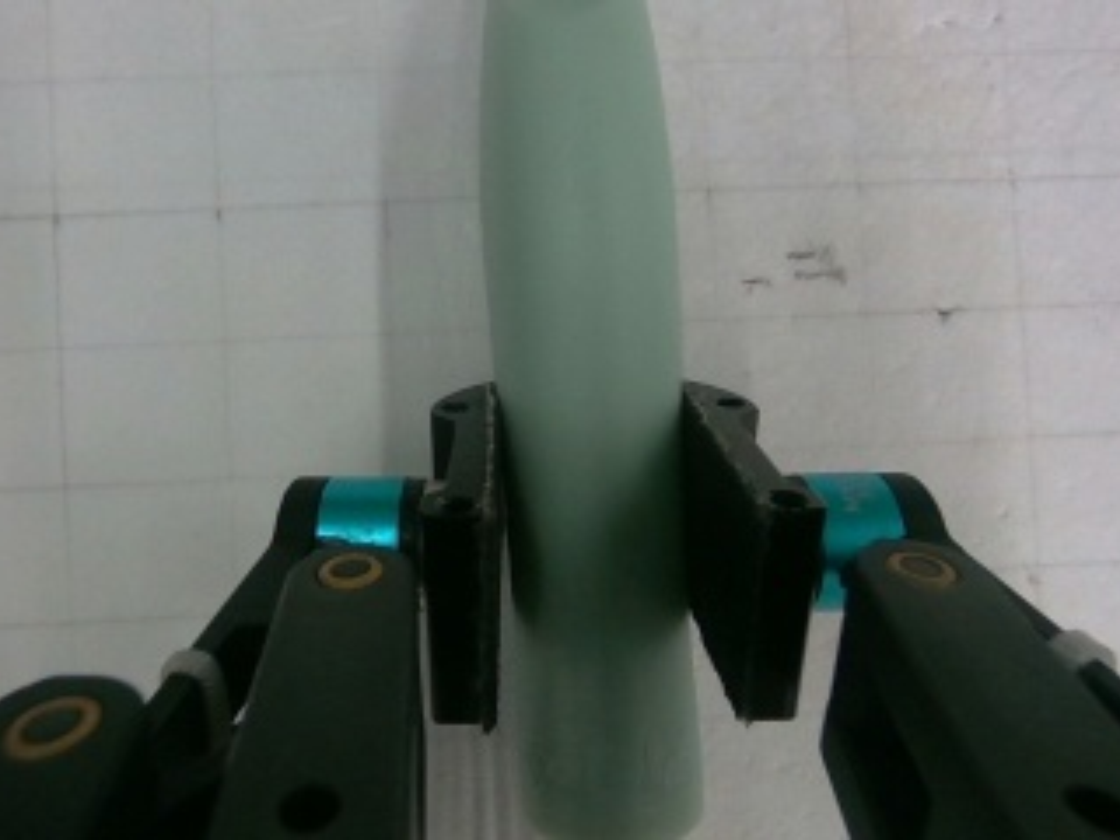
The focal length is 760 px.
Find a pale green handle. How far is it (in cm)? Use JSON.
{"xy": [575, 169], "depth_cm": 8.1}
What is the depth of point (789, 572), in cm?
6.8
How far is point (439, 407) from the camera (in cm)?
8.9
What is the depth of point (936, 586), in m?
0.06
